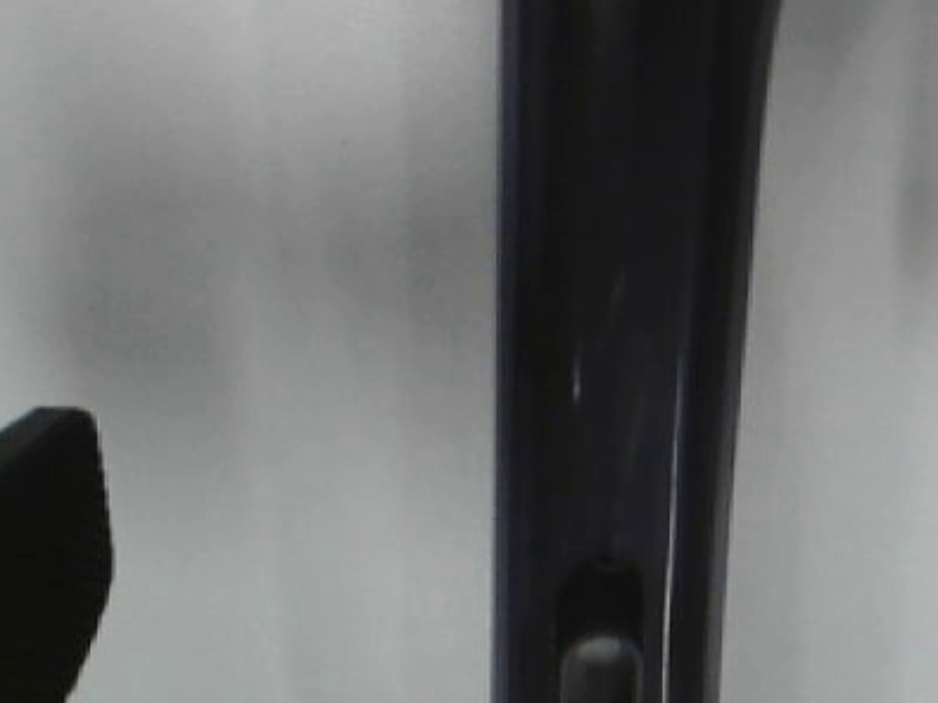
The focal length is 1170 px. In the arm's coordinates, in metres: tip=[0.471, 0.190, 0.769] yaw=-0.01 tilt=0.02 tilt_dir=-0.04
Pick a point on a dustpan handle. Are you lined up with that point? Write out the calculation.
Dustpan handle: at (606, 262)
Spot straight below the gripper: (532, 307)
Gap right in the picture ≈ 0.010 m
Gap up in the picture ≈ 0.007 m
Picture right, in the arm's axes = (cos(yaw), sin(yaw)) = (cos(-0.01), sin(-0.01)) = (1.000, -0.010)
Picture up, in the arm's axes = (-sin(yaw), cos(yaw)) = (0.010, 1.000)
Move = gap right × picture right + gap up × picture up = 0.010 × (1.000, -0.010) + 0.007 × (0.010, 1.000) = (0.010, 0.007) m
Goal = tip + move = (0.471, 0.190) + (0.010, 0.007) = (0.481, 0.197) m
Length of the move = √(0.010² + 0.007²) = 0.012 m
Lined up (within 0.02 m)? 0.012 < 0.02, so yes
